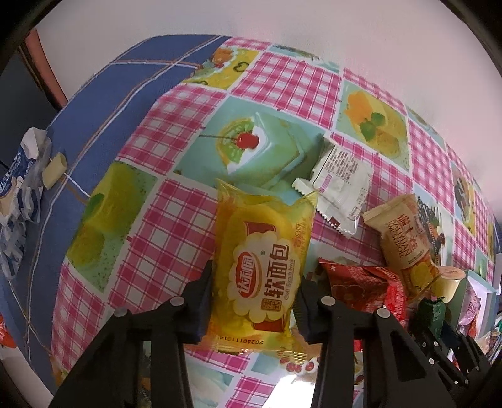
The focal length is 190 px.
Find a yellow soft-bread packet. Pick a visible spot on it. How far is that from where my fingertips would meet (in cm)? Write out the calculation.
Where the fingertips would meet: at (249, 265), depth ≈ 13.1 cm
Yellow soft-bread packet: at (262, 234), depth ≈ 8.5 cm
Forward = object depth - fingertip depth = 8.5 - 13.1 = -4.6 cm
Right of the fingertips ≈ 0.6 cm
Down from the fingertips ≈ -2.6 cm
Distance = √(forward² + right² + down²) = √((-4.6)² + 0.6² + (-2.6)²) = 5.3 cm
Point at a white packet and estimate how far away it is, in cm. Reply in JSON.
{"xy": [340, 177], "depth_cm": 14.2}
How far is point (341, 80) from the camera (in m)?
0.203
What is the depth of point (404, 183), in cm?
16.9
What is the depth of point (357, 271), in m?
0.116
